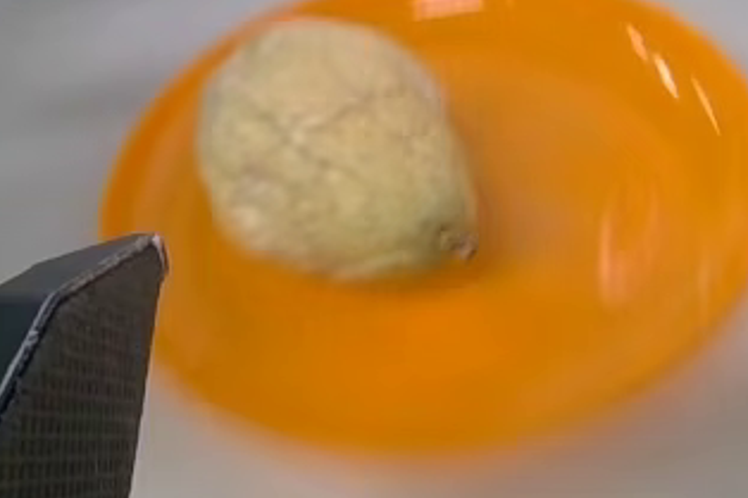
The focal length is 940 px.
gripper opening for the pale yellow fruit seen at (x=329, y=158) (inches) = 3.0
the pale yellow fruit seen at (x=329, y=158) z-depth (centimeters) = 25.4
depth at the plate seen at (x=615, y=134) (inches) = 11.7
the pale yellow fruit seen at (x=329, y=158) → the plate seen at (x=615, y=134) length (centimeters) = 10.0
